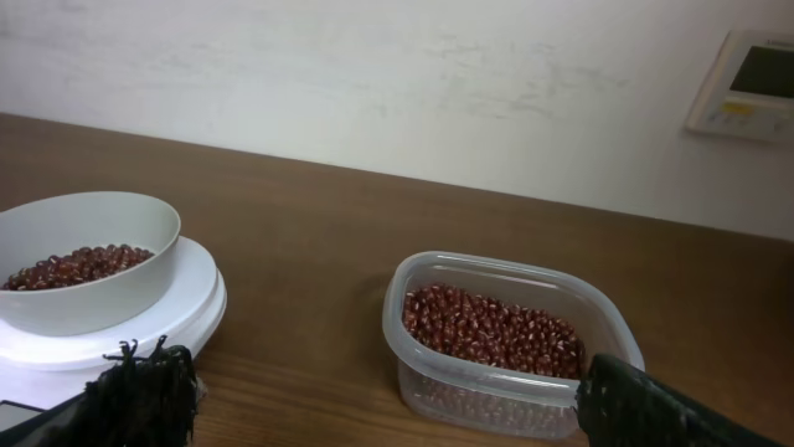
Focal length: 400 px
Q: What's the approach-axis offset to the round white bowl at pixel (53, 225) from the fingertips? (in millimetres) Leave out the unit.
A: 191
